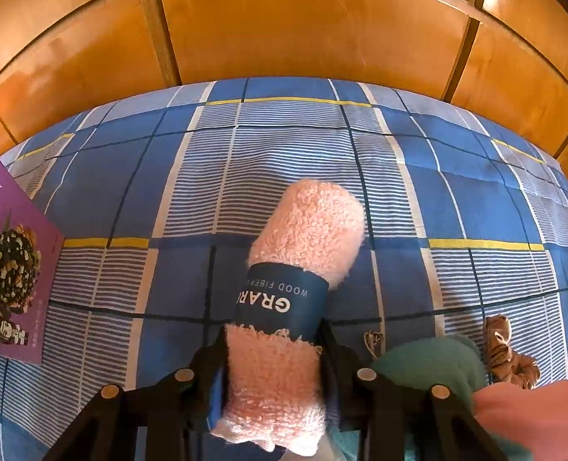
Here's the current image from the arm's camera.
Could you estimate how far point (202,56) is from the camera? Tell me briefly. Point (202,56) sits 249 mm from the camera.
How far into the scene is point (272,104), counting from the camera? Tell me briefly. Point (272,104) sits 220 mm from the camera.
Next: point (235,174) or point (185,294), which is closer to the camera? Tell me briefly. Of point (235,174) and point (185,294), the camera is closer to point (185,294).
How far does point (452,81) lie from the point of view of this shot? Tell me briefly. Relative to the camera, point (452,81) sits at a depth of 255 mm.
Range to point (389,289)? Tell me briefly. Seen from the camera, point (389,289) lies at a depth of 130 mm.
